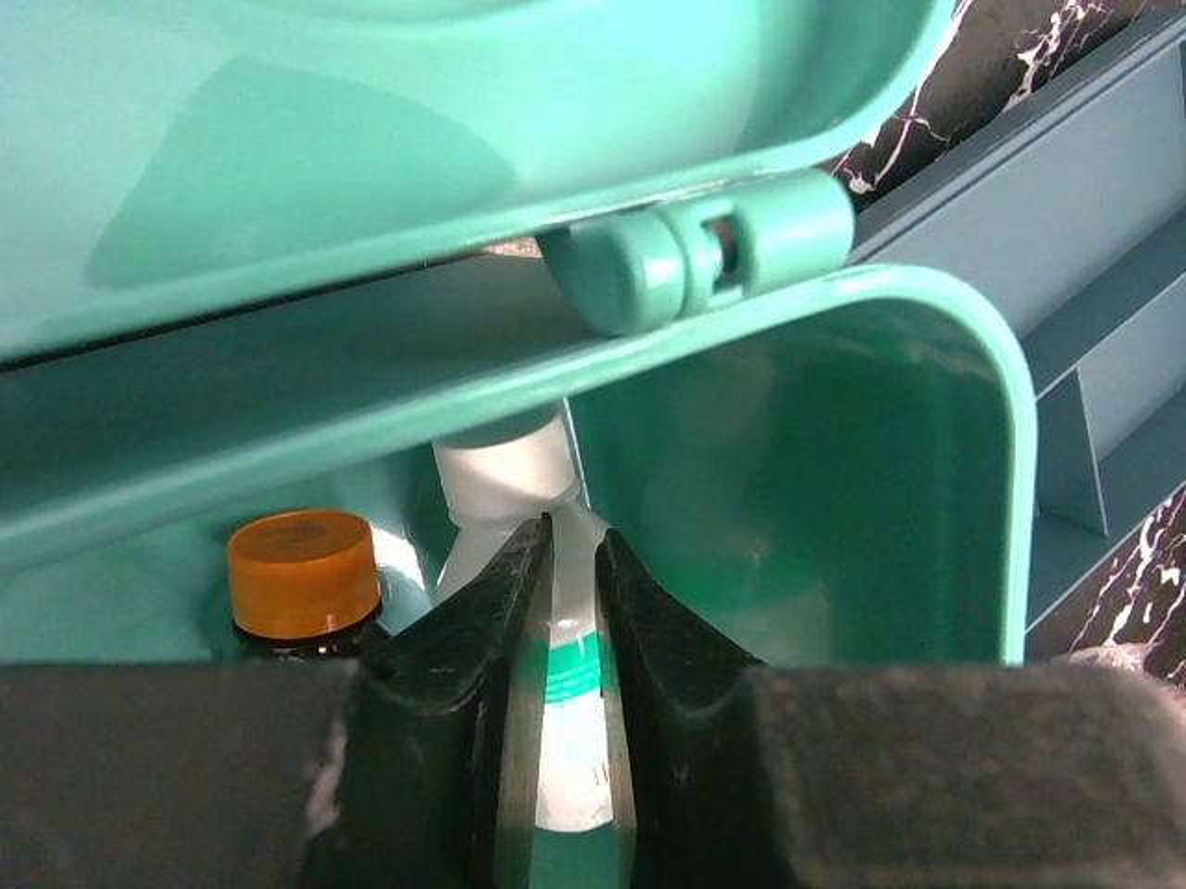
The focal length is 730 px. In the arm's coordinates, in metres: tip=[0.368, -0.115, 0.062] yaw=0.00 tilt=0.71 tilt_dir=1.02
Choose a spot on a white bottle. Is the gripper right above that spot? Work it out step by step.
White bottle: pixel (501, 486)
Where the gripper would land: (563, 534)
Gap right in the picture ≈ -0.009 m
Gap up in the picture ≈ 0.008 m
Picture right, in the arm's axes = (cos(yaw), sin(yaw)) = (cos(0.00), sin(0.00)) = (1.000, 0.000)
Picture up, in the arm's axes = (-sin(yaw), cos(yaw)) = (0.000, 1.000)
Move = gap right × picture right + gap up × picture up = -0.009 × (1.000, 0.000) + 0.008 × (0.000, 1.000) = (-0.009, 0.008) m
New position = tip + move = (0.368, -0.115) + (-0.009, 0.008) = (0.359, -0.107) m
Length of the move = √((-0.009)² + 0.008²) = 0.012 m
Lined up (within 0.02 m)? 0.012 < 0.02, so yes
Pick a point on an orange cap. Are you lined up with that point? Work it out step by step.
Orange cap: pixel (302, 565)
Where the gripper would land: (563, 534)
Gap right in the picture ≈ -0.051 m
Gap up in the picture ≈ 0.002 m
Picture right, in the arm's axes = (cos(yaw), sin(yaw)) = (cos(0.00), sin(0.00)) = (1.000, 0.000)
Picture up, in the arm's axes = (-sin(yaw), cos(yaw)) = (0.000, 1.000)
Move = gap right × picture right + gap up × picture up = -0.051 × (1.000, 0.000) + 0.002 × (0.000, 1.000) = (-0.051, 0.002) m
New position = tip + move = (0.368, -0.115) + (-0.051, 0.002) = (0.317, -0.113) m
Length of the move = √((-0.051)² + 0.002²) = 0.051 m
Lined up (within 0.02 m)? 0.051 ≥ 0.02, so no
